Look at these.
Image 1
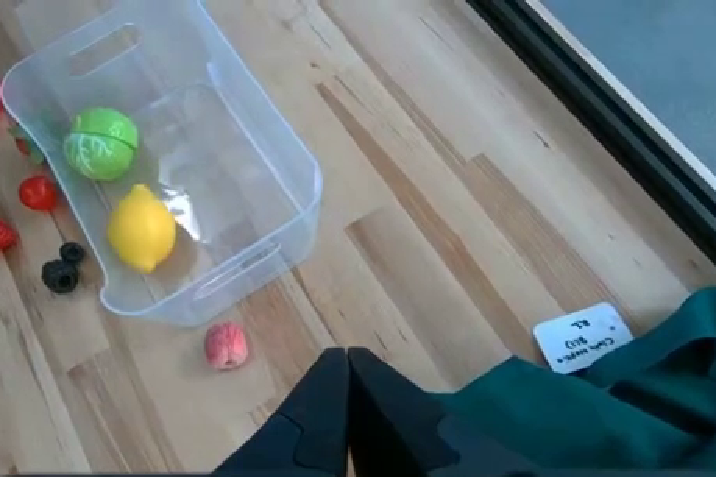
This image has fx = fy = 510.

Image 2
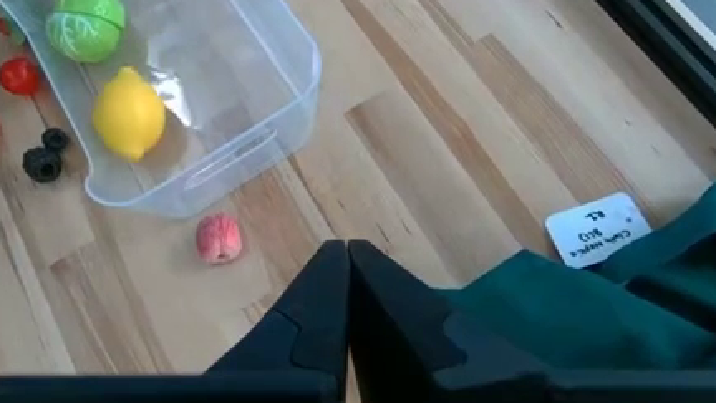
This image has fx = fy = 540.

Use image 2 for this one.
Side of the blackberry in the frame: left.
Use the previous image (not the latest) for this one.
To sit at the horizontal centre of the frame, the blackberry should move right.
